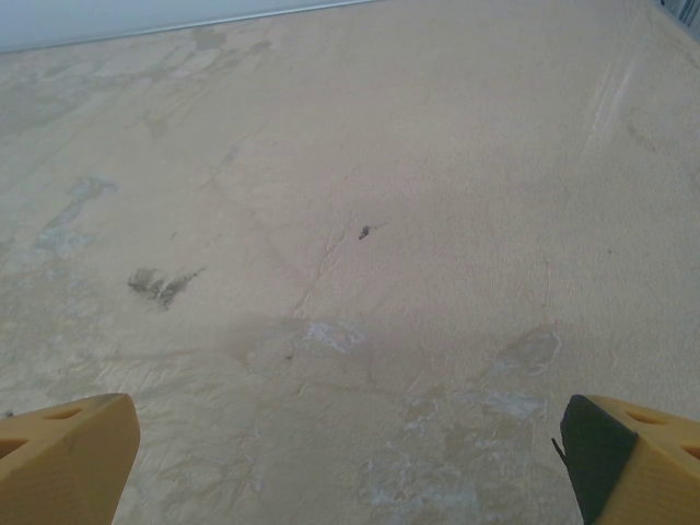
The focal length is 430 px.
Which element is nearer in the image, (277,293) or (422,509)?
(422,509)

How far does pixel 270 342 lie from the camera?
0.175 meters

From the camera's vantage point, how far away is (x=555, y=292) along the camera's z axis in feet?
0.574

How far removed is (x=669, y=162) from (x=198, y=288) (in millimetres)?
236

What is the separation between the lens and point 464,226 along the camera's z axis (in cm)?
20.1

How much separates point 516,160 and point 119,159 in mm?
231

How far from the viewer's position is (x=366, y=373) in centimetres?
16.3

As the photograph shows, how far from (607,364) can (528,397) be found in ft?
0.106

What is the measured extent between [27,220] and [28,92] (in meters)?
0.155

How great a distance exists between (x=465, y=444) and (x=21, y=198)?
27.1 cm

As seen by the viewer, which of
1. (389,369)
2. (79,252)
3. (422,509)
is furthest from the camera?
(79,252)

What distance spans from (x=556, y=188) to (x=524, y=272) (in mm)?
56

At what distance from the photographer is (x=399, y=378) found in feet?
0.525

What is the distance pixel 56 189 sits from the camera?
0.823 ft

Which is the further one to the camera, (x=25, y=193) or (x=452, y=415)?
(x=25, y=193)

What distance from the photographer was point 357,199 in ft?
0.719

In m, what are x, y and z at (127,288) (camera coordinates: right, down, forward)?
(-0.103, 0.013, 0.200)

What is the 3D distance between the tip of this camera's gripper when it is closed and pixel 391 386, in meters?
0.068

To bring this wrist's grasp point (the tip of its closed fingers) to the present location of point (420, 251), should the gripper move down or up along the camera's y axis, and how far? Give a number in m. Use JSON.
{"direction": "up", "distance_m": 0.038}

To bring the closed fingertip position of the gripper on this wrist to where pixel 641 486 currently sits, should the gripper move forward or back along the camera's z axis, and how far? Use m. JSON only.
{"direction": "back", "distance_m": 0.023}

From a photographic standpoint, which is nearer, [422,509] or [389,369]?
[422,509]

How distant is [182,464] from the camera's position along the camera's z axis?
15.0 centimetres

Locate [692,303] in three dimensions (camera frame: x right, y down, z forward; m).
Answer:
(0.134, 0.017, 0.166)

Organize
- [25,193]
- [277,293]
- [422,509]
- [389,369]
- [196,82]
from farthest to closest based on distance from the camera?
[196,82] → [25,193] → [277,293] → [389,369] → [422,509]

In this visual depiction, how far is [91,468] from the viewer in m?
0.080

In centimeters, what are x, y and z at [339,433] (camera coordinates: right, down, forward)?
(-0.3, 6.1, 15.0)

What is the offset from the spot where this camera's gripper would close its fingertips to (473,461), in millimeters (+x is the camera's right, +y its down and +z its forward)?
(41, 32, 47)
